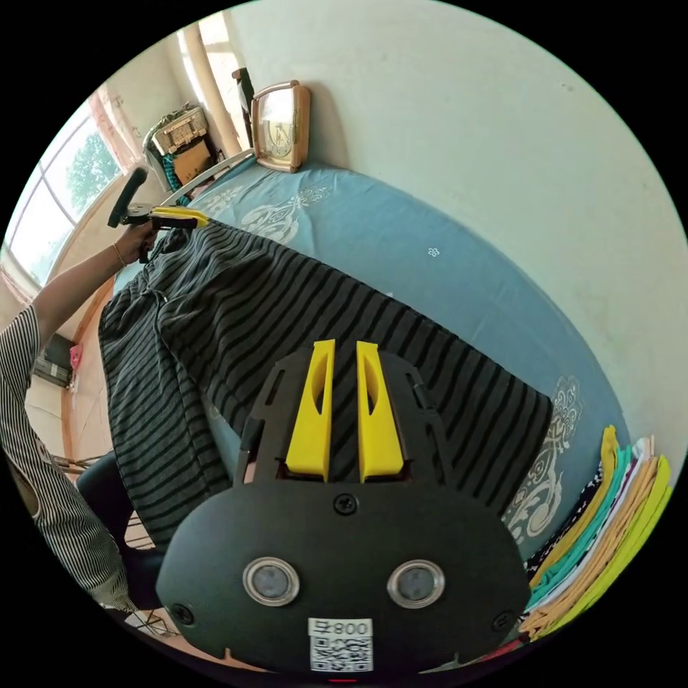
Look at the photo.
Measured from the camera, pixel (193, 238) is 44.2 cm away.
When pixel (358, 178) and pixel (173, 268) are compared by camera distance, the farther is pixel (358, 178).
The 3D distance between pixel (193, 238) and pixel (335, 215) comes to 43.4 cm.
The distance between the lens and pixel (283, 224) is 42.9 cm.
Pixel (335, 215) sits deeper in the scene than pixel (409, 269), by 8.0 cm.
